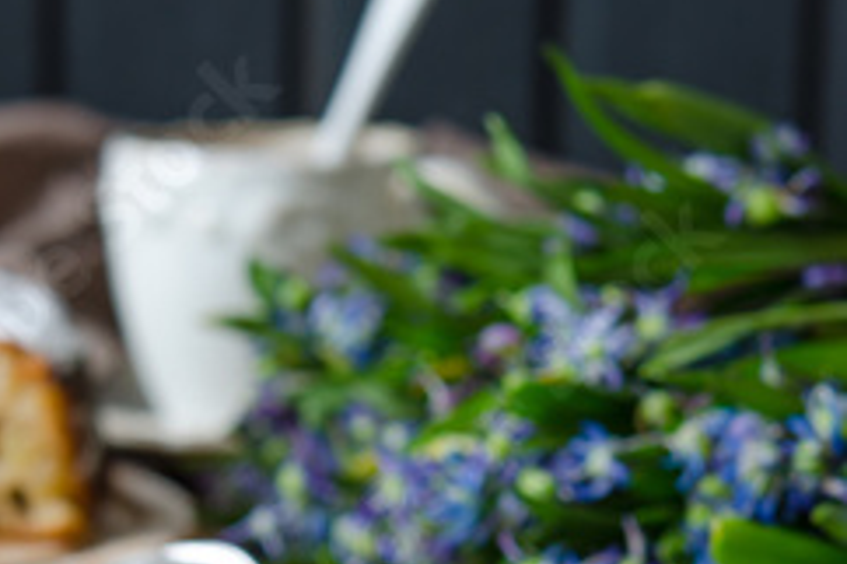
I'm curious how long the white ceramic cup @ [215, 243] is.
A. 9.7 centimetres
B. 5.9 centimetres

A

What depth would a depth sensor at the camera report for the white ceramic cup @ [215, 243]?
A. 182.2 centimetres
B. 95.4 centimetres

B

